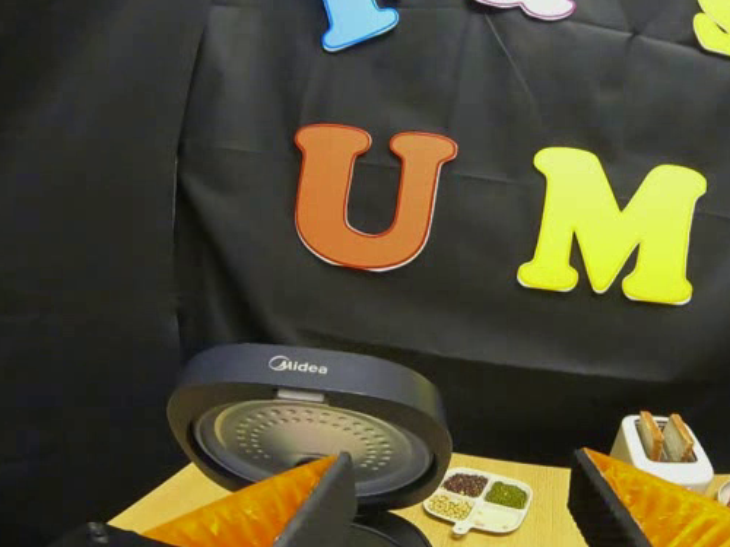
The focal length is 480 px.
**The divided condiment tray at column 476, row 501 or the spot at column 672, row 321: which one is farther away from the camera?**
spot at column 672, row 321

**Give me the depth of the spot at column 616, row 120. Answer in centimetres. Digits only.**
72.6

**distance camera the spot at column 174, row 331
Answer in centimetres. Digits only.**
95.3

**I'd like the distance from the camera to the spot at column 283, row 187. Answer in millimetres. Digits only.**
891

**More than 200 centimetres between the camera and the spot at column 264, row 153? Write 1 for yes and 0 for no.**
0

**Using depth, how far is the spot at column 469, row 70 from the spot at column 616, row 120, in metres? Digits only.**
0.300

